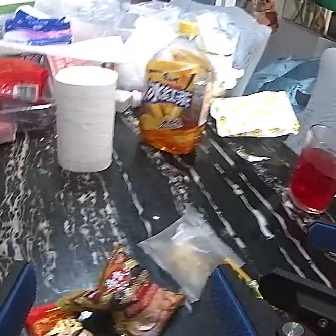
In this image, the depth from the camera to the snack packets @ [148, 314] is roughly 22.3 centimeters.
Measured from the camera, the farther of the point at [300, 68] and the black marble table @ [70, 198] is the point at [300, 68].
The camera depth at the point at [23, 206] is 34.0 centimeters.
